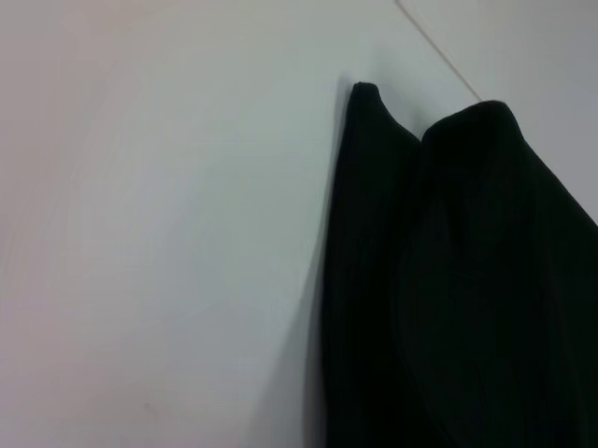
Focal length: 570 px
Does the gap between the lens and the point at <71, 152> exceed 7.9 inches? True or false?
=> false
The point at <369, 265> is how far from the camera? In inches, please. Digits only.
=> 9.0
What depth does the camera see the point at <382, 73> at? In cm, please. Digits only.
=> 29.0
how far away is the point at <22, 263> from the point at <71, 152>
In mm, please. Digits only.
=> 35
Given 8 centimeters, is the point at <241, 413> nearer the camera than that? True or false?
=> false
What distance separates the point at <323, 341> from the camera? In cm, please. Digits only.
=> 20.5
